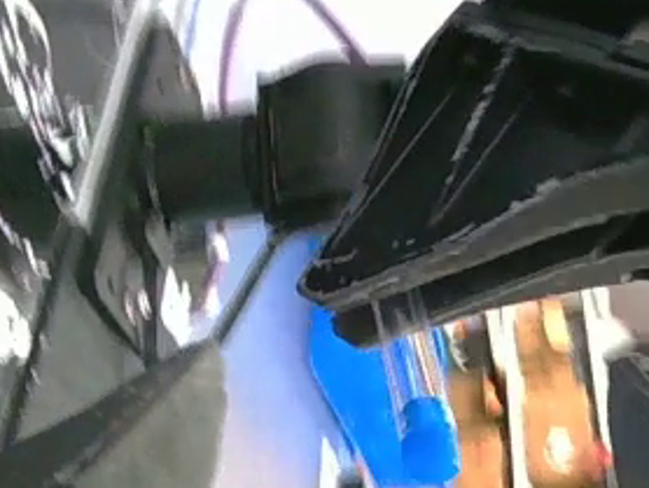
In the comparison between the spot at (x=159, y=215) and the spot at (x=598, y=110), the closer to the camera is the spot at (x=598, y=110).
Taking depth into account, the spot at (x=215, y=423) and the spot at (x=598, y=110) are 11.5cm apart.
Going straight from the spot at (x=603, y=1) to the spot at (x=159, y=215) covers 33.6cm.
In this photo, of the spot at (x=218, y=185) and the spot at (x=605, y=232), the more distant one is the spot at (x=218, y=185).
From the viewpoint of this photo, the spot at (x=533, y=458) is 388.4cm away.
